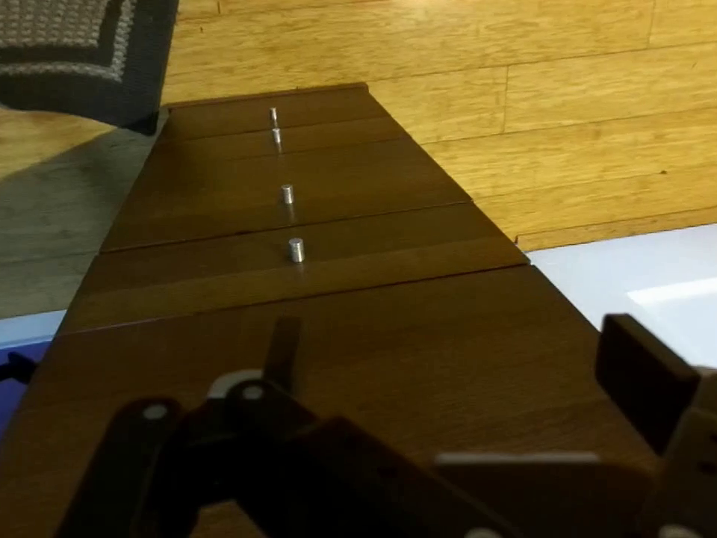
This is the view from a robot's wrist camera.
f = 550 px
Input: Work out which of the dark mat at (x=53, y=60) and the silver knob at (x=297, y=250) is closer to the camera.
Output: the silver knob
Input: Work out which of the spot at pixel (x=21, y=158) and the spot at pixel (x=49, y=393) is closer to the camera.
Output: the spot at pixel (x=49, y=393)
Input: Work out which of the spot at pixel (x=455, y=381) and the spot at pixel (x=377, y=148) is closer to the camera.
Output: the spot at pixel (x=455, y=381)
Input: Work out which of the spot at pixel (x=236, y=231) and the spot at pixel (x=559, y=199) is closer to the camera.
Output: the spot at pixel (x=236, y=231)
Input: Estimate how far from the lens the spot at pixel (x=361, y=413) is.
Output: 29.2 cm
